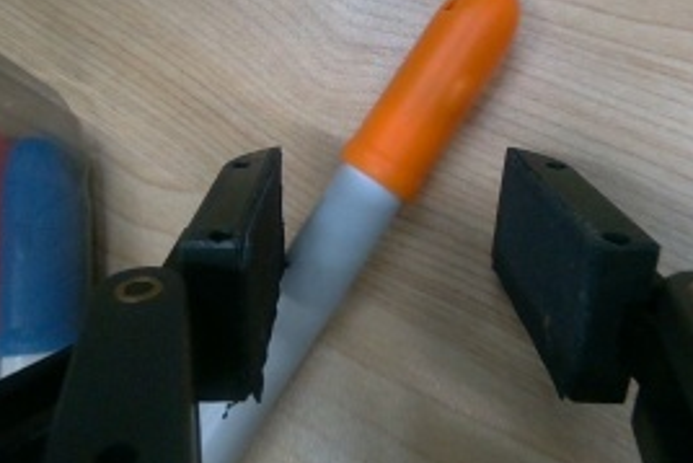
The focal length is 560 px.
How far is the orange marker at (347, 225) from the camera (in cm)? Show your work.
Real size ~ 1.3 cm
Endpoints: (318, 206), (374, 243)
Size in pixels = sqrt((374 - 318)**2 + (243 - 206)**2) = 67 px
Depth = focal length * real size / size in pixels = 560 * 1.3 / 67 = 10.9 cm
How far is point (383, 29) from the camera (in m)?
0.128
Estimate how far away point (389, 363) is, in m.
0.114
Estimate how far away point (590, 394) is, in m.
0.073
